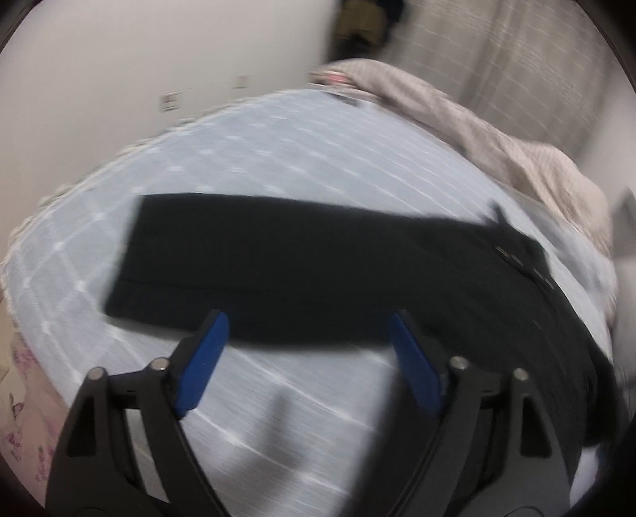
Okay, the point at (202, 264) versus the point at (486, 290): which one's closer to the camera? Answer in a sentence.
The point at (202, 264) is in front.

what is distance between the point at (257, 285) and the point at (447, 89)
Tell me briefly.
Best guess: 2.627m.

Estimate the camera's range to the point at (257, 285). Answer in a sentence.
It's about 0.249m away.

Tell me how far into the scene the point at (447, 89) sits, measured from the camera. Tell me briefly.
Somewhere near 1.710m.

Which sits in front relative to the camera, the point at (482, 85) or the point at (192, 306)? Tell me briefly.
Should be the point at (192, 306).

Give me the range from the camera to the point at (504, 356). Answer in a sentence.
Its depth is about 0.237m.

